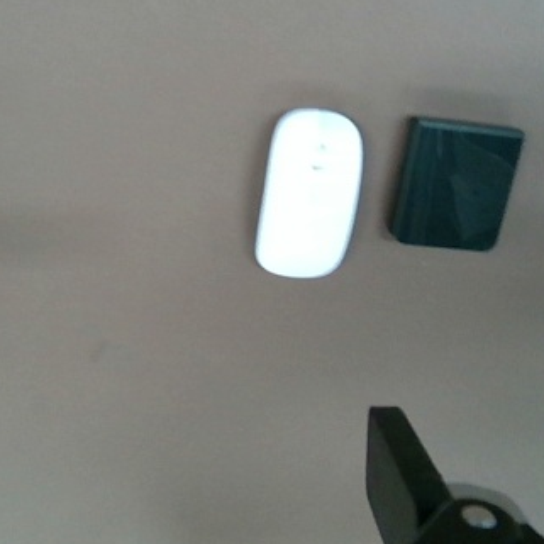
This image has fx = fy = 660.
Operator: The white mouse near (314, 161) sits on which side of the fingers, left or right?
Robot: right
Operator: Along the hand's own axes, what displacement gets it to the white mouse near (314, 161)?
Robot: right: 7.1 cm, up: 6.0 cm, forward: 24.7 cm
